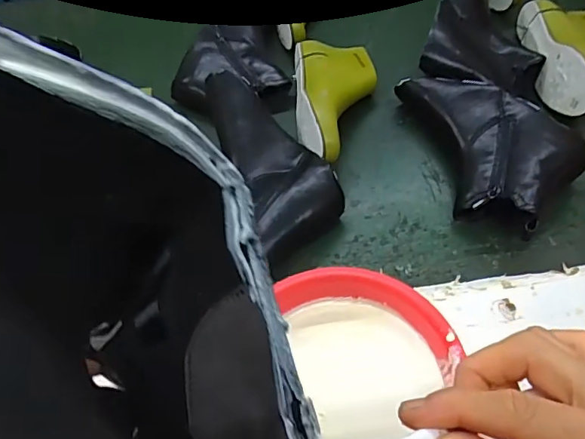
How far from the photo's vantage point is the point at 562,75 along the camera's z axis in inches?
24.18

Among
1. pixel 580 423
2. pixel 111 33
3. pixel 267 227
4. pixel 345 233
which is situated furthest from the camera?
pixel 111 33

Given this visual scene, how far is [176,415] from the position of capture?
221mm

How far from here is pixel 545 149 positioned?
21.13 inches

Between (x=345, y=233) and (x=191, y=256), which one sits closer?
(x=191, y=256)

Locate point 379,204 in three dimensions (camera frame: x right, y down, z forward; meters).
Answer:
(0.102, -0.017, 0.585)

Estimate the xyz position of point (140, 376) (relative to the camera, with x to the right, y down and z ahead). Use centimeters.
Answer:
(-7.0, 7.2, 23.5)

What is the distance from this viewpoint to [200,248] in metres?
0.20

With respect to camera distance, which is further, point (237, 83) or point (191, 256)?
point (237, 83)

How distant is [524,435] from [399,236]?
371 mm

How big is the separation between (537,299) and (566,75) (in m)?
0.31

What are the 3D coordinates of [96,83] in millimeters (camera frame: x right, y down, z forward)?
(-58, -40, 150)

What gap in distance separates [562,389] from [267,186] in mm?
383

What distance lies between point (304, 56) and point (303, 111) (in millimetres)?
112

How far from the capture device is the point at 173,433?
0.22 metres

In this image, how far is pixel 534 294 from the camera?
0.47 metres

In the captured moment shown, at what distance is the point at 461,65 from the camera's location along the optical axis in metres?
0.64

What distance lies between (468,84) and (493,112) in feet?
0.17

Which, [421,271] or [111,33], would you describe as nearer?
[421,271]

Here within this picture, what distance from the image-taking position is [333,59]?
680mm

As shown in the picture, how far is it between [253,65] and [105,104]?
579 millimetres

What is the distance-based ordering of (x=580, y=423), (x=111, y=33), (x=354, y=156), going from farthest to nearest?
(x=111, y=33), (x=354, y=156), (x=580, y=423)

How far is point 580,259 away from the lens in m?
0.52
